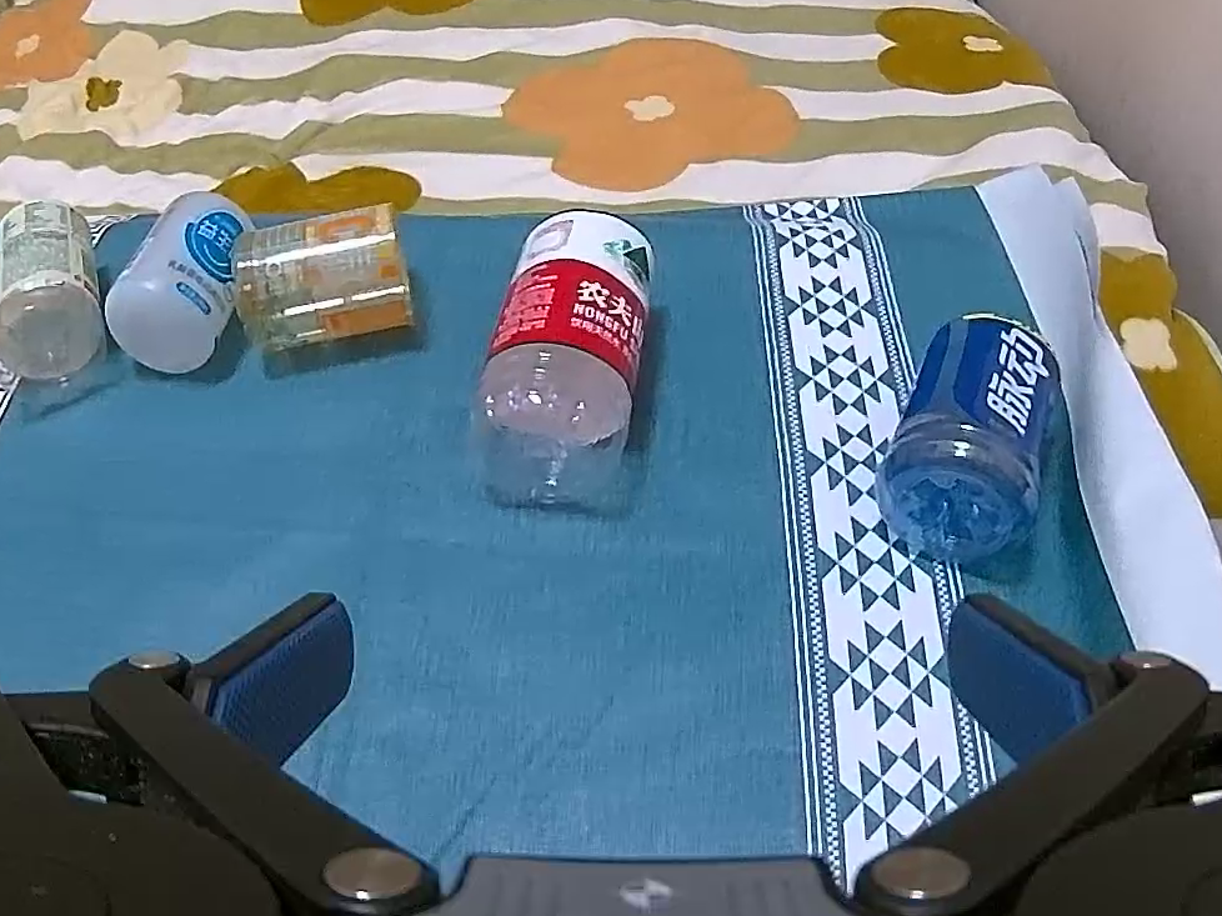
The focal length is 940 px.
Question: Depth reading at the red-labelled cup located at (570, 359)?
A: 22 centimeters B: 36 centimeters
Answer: B

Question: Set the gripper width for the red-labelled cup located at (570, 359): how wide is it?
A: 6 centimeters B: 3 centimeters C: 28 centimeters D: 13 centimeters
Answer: A

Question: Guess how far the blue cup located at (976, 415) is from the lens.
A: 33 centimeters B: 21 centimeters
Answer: A

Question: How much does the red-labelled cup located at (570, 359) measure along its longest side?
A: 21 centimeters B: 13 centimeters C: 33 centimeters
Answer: B

